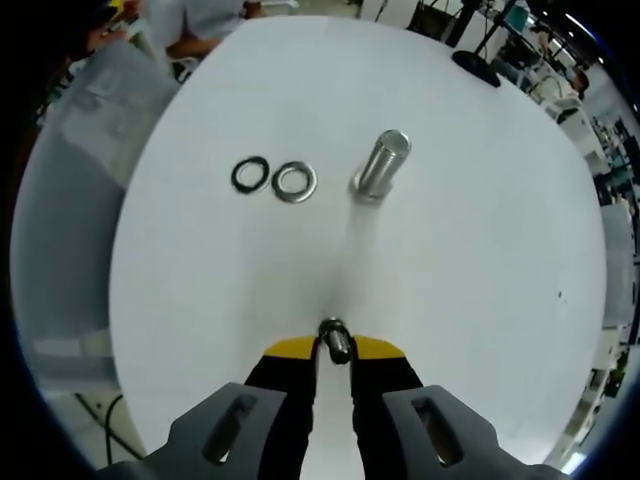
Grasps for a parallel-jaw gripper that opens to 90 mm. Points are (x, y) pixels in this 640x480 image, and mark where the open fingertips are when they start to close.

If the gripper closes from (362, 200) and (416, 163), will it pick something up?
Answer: Yes

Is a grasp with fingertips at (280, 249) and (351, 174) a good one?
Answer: No

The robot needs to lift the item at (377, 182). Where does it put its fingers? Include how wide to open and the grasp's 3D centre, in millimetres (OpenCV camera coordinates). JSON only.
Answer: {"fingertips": [[350, 136], [413, 206]], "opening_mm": 62, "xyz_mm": [35, -48, 126]}

